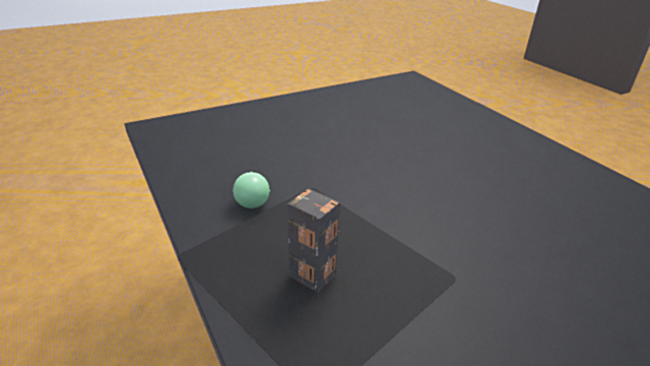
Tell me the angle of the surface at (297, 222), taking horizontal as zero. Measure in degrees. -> 90
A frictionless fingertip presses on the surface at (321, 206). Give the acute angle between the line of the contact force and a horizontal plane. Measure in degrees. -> 90
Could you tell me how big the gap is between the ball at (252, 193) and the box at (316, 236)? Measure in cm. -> 15.0
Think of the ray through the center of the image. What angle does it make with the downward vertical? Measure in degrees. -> 56
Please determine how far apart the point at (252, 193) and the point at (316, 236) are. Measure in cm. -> 22.8
